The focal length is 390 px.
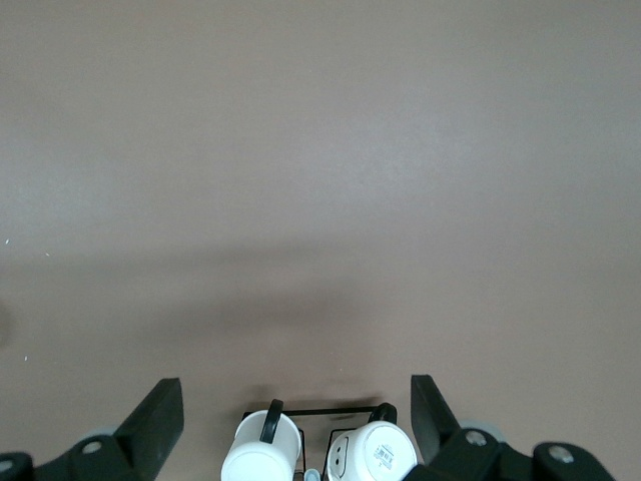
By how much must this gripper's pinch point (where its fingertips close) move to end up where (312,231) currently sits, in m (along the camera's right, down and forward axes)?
(-0.004, -0.075, 0.415)

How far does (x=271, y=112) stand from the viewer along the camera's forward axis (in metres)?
0.560

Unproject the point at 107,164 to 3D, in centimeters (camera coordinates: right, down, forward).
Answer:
(-32.1, -11.5, 57.4)

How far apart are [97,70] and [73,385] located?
48.7cm

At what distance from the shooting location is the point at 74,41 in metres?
0.554

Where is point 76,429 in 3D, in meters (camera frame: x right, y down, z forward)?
(-0.400, 0.304, 0.623)

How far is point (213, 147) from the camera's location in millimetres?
567

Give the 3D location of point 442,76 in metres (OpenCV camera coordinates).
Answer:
(0.170, -0.236, 0.549)

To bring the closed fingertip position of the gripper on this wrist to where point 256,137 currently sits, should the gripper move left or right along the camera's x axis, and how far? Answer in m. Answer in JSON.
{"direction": "left", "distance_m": 0.086}

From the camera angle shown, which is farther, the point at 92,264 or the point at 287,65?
the point at 92,264

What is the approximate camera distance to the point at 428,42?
54.5 centimetres

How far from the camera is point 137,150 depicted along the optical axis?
570 mm

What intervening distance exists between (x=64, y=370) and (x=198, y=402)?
0.722 feet

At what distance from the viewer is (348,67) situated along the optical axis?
0.551 m

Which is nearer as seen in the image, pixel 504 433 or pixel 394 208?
pixel 394 208

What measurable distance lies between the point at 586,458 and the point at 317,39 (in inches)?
22.50

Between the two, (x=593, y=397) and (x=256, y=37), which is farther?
(x=593, y=397)

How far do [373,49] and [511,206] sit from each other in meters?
0.304

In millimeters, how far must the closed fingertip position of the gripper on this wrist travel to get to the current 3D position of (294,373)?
466

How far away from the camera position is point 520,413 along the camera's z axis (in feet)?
1.985

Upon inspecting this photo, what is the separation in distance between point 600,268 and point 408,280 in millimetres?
289

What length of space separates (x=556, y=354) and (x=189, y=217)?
0.598 metres

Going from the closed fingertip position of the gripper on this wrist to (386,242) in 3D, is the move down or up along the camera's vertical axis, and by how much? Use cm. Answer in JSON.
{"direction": "up", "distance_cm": 6.0}

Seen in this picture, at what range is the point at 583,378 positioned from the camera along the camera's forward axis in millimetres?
597

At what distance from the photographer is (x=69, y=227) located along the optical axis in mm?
585
